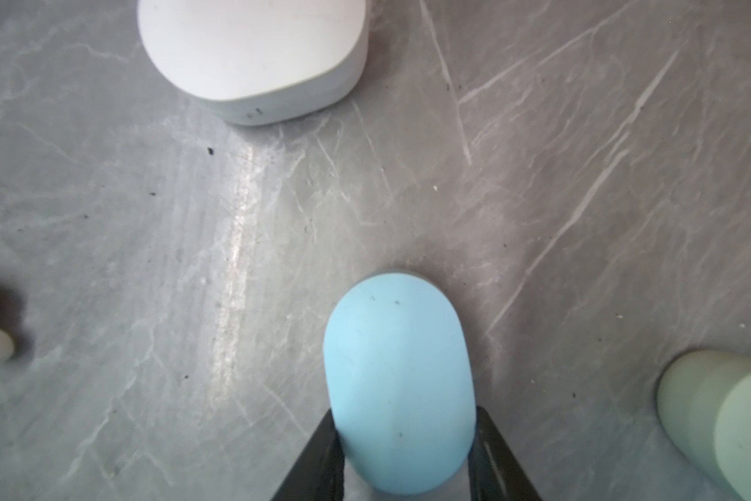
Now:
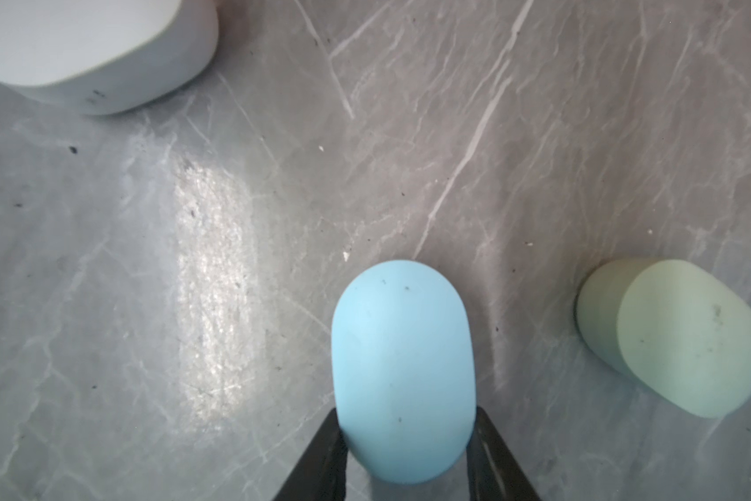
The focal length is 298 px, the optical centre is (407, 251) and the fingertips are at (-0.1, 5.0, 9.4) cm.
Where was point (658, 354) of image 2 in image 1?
out of view
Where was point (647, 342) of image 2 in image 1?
[746, 449]
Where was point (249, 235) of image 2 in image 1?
[354, 258]
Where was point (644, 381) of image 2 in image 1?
[735, 488]
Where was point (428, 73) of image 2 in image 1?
[548, 132]
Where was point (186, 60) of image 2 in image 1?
[337, 90]
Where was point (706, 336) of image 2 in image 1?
out of view
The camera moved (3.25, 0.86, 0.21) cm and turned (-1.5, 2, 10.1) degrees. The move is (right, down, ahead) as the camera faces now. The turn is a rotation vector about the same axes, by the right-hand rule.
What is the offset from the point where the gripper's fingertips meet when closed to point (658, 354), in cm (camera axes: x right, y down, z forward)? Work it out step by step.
Same point in image 1: out of view, so can't triangulate
Depth by eye ~ 9.5 cm
Right of the camera ~ 8.0 cm
Down from the camera ~ 3.1 cm
Offset = (right, down, depth) - fingertips = (8.0, 3.1, 9.5) - (-0.1, 5.0, 9.4) = (8.1, -1.9, 0.1) cm
Would closing now pinch that exact spot? no
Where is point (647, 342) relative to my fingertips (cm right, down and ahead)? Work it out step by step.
Same point in image 1: (746, 449)
Lens distortion: small
Corrected for the turn = (746, 449) rotated by (1.5, -2, -10.1) degrees = (745, 373)
Shift in x = 745 - 647 = 98 px
Pixels from centre = 745 - 407 = 338 px
Depth = (focal length * move right - pixels from centre * move ahead) / shift = (298 * 3.25 - 338 * 0.21) / 98 = (968.5 - 70.98) / 98 = 897.52 / 98 = 9.2 cm
Right of the camera ~ 7.4 cm
Down from the camera ~ 2.6 cm
Offset = (right, down, depth) - fingertips = (7.4, 2.6, 9.2) - (-0.1, 5.0, 9.4) = (7.5, -2.4, -0.2) cm
Would closing now pinch that exact spot? no
